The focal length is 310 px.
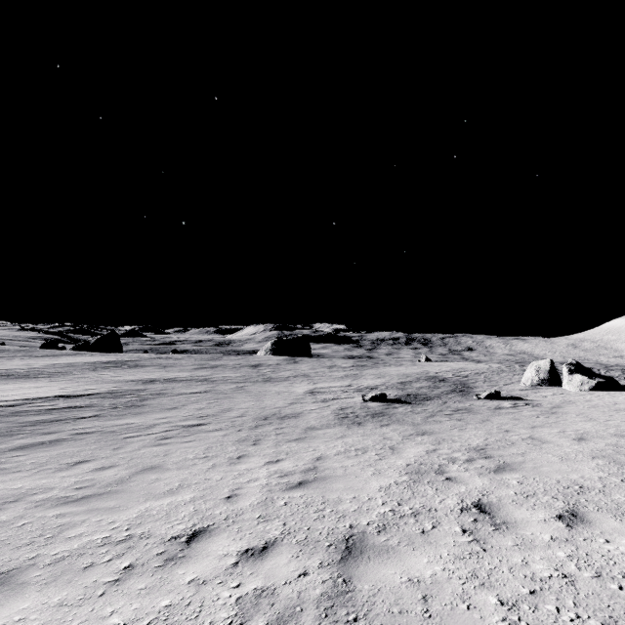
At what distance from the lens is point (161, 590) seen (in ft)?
10.6

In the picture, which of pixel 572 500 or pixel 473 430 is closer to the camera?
pixel 572 500

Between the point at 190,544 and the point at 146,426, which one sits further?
the point at 146,426

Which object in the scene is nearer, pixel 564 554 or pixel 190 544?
pixel 564 554

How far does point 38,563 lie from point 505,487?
685 centimetres

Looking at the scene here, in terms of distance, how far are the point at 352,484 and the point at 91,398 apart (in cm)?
1959

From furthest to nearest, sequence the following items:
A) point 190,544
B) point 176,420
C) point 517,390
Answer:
point 517,390 → point 176,420 → point 190,544

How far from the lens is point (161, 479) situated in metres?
6.77

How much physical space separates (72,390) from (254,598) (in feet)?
85.7

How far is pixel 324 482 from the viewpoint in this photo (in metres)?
6.13

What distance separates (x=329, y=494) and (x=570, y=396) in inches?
794

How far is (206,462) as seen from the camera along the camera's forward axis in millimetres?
7953

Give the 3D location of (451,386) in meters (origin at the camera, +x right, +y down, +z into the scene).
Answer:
(11.68, 6.19, 26.22)

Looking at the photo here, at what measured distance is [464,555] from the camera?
347 cm

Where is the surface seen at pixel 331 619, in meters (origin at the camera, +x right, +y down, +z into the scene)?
(0.16, 2.65, 2.70)

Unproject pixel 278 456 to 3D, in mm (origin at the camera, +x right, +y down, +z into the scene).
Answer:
(-902, 3857, 8367)

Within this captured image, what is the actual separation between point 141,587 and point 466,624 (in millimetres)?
3180

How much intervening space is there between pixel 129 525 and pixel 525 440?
9602 millimetres

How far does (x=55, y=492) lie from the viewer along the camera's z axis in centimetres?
619

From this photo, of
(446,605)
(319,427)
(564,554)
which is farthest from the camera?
(319,427)

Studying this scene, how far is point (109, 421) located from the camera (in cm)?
1332

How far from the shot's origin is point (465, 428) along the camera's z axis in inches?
443

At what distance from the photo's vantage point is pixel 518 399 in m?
18.3
